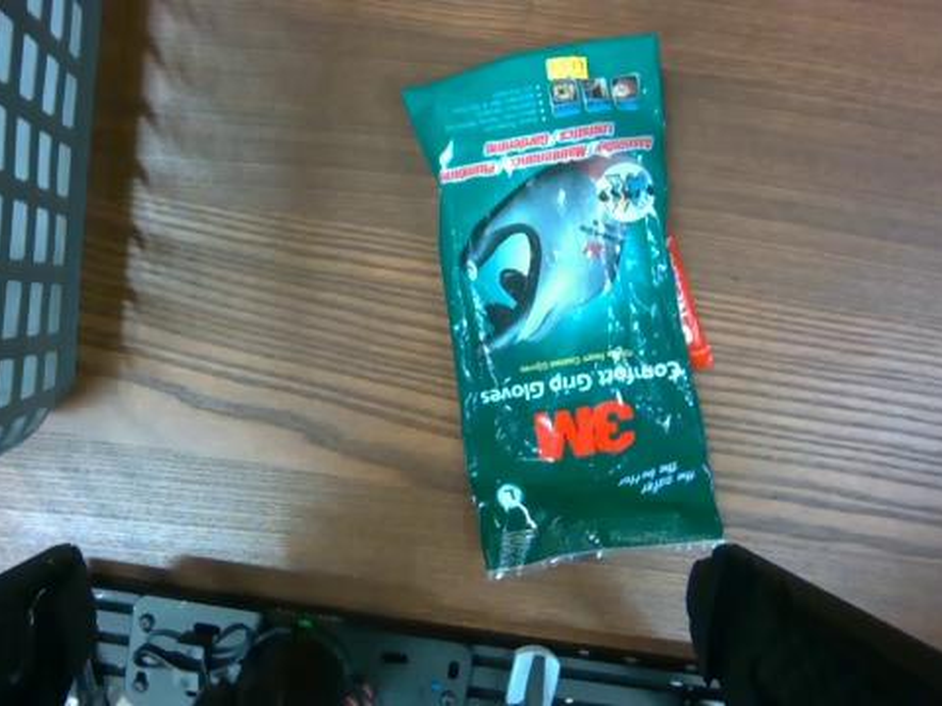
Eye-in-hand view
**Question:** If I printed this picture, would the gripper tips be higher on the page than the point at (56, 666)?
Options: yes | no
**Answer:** yes

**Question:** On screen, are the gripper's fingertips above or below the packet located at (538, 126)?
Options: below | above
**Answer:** below

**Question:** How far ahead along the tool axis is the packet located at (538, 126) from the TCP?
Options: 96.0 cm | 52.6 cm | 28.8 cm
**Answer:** 28.8 cm

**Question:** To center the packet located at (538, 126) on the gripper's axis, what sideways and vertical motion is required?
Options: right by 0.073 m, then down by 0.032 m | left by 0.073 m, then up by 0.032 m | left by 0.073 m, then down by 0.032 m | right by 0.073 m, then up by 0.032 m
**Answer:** right by 0.073 m, then up by 0.032 m

